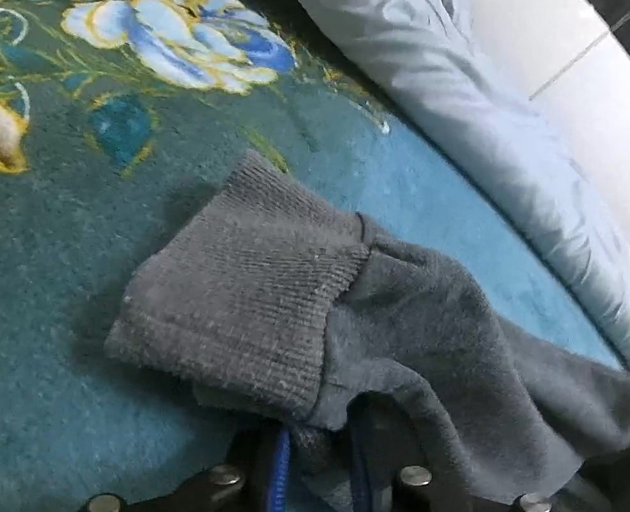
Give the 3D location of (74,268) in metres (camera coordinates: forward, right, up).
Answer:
(0.114, -0.080, -0.002)

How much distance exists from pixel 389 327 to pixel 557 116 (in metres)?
1.660

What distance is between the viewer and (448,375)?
4.69 inches

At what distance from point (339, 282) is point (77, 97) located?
0.155 m

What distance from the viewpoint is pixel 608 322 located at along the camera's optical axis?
15.80 inches

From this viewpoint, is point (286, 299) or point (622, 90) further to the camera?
point (622, 90)

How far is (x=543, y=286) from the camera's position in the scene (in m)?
0.357

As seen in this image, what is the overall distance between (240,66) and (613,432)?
1.060ft

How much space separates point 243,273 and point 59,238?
0.069m

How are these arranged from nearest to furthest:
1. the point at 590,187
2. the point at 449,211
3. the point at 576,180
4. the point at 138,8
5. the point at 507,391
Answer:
the point at 507,391, the point at 138,8, the point at 449,211, the point at 576,180, the point at 590,187

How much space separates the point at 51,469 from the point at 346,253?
4.16 inches

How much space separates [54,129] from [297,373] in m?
0.145

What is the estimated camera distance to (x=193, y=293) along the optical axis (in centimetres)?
10.3

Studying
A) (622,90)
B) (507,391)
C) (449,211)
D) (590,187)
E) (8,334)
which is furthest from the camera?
(622,90)

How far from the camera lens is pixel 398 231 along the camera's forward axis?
0.787ft

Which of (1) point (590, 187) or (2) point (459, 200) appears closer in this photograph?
(2) point (459, 200)

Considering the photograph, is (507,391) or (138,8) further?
(138,8)

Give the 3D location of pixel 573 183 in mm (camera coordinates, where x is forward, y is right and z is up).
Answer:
(481, 377, 115)

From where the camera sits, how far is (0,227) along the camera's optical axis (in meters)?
0.103

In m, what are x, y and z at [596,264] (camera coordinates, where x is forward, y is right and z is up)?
(0.383, 0.336, -0.001)

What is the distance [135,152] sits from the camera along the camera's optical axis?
15.7 cm

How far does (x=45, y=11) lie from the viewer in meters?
0.171

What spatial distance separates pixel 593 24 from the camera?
1043 mm
